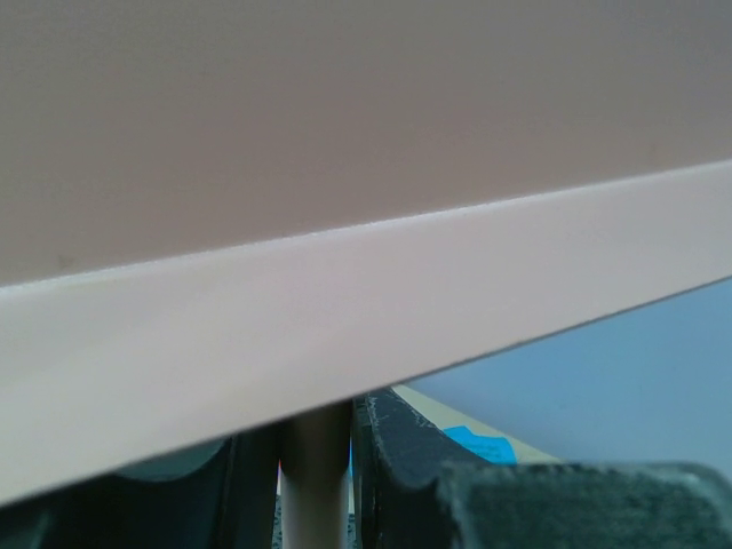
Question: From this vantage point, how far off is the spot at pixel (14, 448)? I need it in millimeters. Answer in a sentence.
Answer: The depth is 52 mm.

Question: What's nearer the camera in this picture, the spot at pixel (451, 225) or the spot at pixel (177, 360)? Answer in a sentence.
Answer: The spot at pixel (177, 360) is closer.

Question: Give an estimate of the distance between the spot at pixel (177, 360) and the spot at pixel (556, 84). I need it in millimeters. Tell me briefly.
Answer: Around 87 mm, point to point.

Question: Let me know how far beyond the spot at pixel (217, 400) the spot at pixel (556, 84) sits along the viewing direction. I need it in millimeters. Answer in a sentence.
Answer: I'd say 38 mm.

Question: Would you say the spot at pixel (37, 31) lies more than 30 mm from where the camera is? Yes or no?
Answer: yes

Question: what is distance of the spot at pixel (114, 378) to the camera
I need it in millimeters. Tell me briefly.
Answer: 60 mm or so.

